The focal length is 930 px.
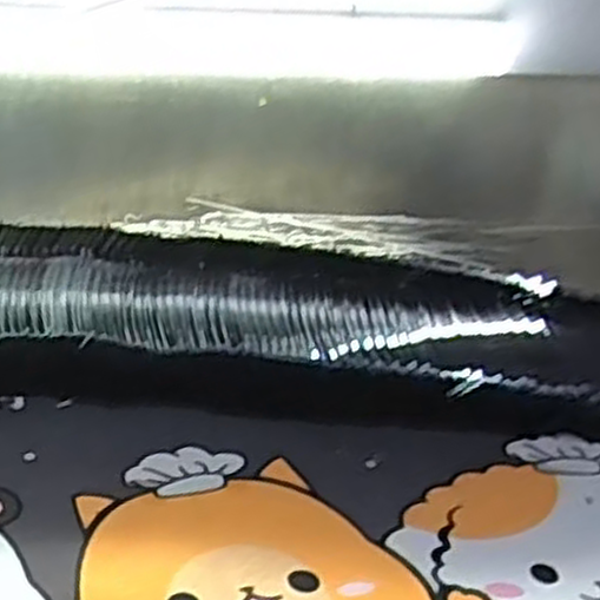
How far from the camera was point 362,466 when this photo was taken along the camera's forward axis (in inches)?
29.90

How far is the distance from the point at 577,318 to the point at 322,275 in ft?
0.835

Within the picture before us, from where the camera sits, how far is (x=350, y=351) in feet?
2.640

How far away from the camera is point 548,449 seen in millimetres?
820

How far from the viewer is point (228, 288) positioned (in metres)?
0.854

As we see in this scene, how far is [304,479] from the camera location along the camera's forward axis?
74.0cm

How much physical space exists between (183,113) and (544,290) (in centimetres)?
39.6

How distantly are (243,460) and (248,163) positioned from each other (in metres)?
0.413

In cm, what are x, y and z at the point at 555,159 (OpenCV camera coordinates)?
(33.9, -18.1, 137.0)

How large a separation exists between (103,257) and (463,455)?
14.40 inches

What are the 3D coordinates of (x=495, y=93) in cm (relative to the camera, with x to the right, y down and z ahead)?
(24.9, -26.2, 133.1)

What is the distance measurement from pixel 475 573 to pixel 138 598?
0.250 m

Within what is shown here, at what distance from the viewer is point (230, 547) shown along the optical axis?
26.05 inches

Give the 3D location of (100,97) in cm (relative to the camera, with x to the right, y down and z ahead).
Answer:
(-20.0, -19.8, 95.0)

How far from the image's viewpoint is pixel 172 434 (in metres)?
0.754

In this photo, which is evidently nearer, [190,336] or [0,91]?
[190,336]

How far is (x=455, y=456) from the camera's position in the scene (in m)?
0.787

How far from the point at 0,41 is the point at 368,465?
581 millimetres

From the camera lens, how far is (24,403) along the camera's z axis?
75.7cm
